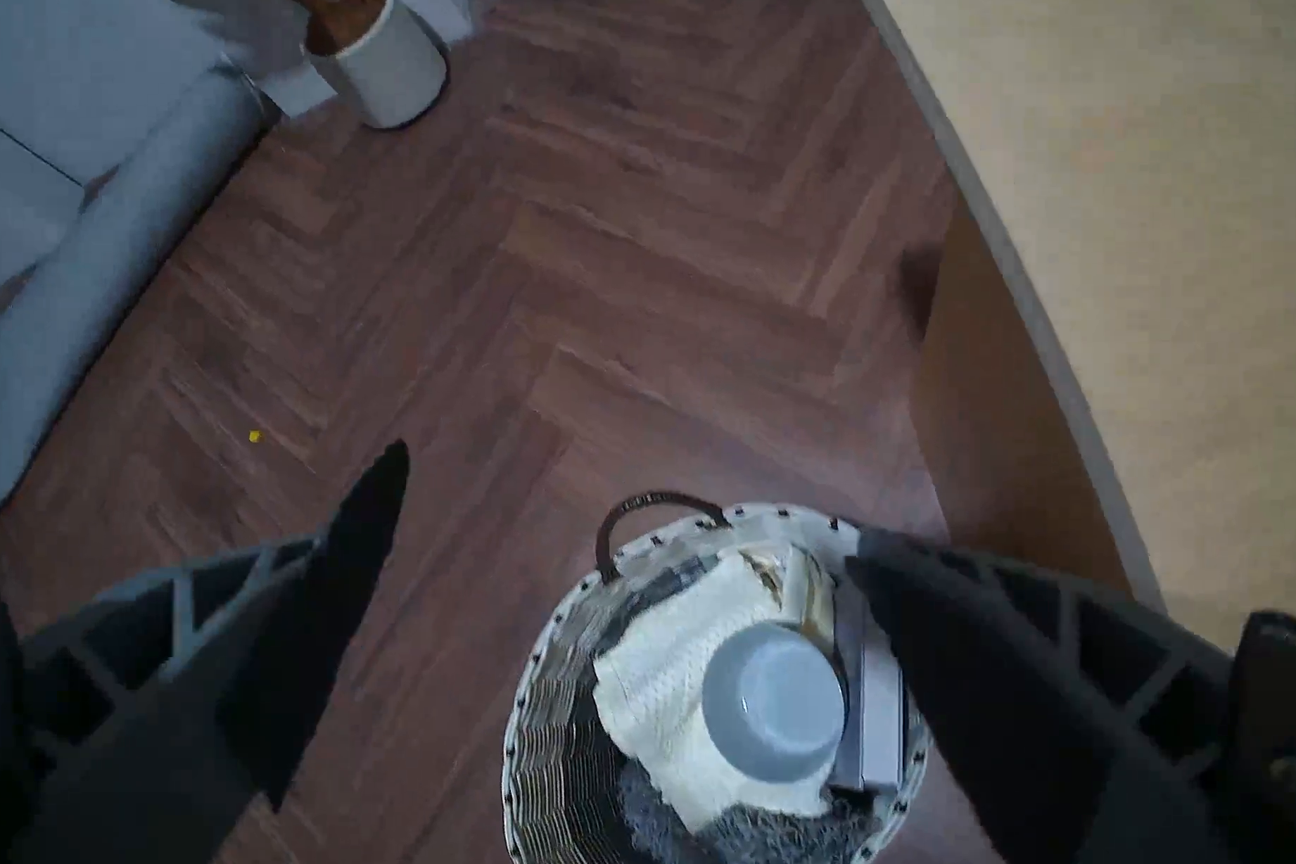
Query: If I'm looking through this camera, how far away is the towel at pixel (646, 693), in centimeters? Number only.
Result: 55.9
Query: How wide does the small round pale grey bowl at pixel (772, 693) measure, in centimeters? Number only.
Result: 11.4
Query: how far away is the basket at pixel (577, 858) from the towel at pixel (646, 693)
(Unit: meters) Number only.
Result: 0.187
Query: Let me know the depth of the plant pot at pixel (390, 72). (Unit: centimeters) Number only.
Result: 130.4
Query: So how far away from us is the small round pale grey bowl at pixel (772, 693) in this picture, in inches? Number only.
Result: 21.1
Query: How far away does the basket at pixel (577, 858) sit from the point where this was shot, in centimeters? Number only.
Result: 57.7
